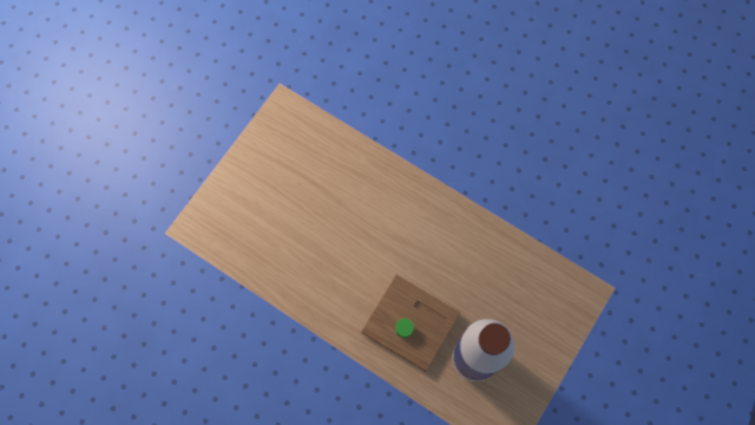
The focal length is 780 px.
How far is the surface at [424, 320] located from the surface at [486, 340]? 7 inches
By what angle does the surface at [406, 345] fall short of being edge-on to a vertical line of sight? 90°
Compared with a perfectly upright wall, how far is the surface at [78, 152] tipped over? 90°
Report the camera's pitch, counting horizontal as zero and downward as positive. 73°
